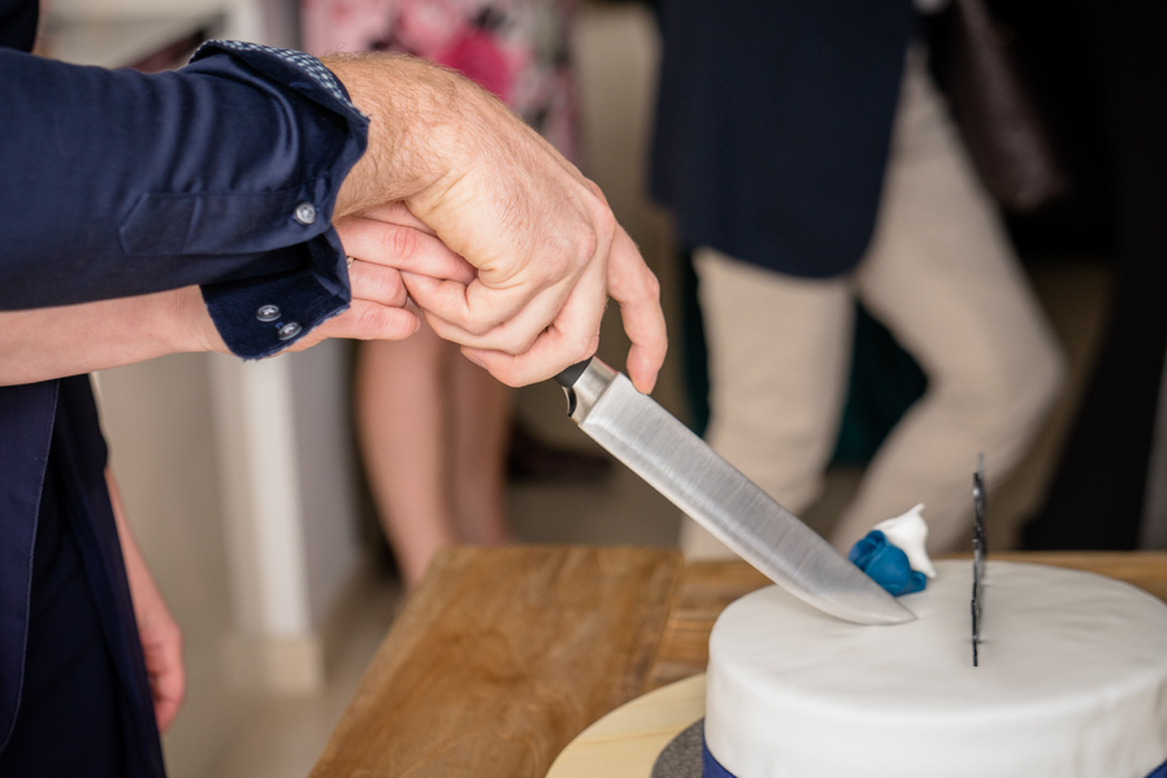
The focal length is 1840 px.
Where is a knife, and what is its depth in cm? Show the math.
Pixel: (721, 495)
Endpoints: (560, 373), (898, 622)
Size in the image = √((898 − 560)² + (622 − 373)²) = 420 px
Real size ≈ 20.4 cm
Depth = focal length × real size / size in the image = 1840 × 20.4 / 420 = 89.4 cm
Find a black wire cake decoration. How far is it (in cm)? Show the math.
Pixel: (979, 552)
Endpoints: (976, 664), (981, 453)
Size in the image = √((981 − 976)² + (664 − 453)²) = 211 px
Real size ≈ 10.6 cm
Depth = focal length × real size / size in the image = 1840 × 10.6 / 211 = 92.4 cm
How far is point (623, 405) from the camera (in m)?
0.90
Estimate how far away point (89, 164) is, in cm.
73.7
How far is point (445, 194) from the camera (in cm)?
84.6
